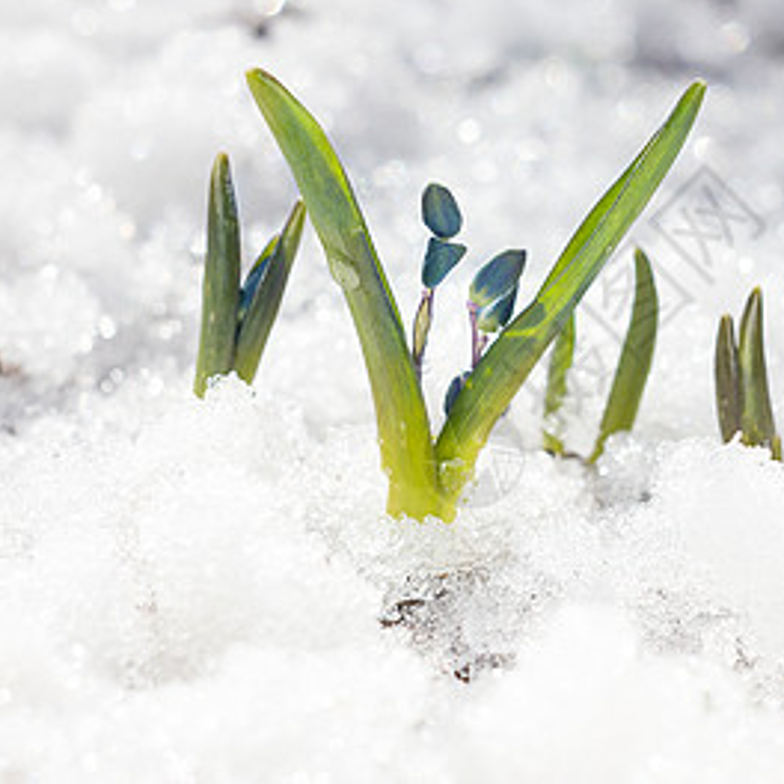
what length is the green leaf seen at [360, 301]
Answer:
0.077 meters
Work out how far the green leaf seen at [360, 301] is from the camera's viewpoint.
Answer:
0.299 meters
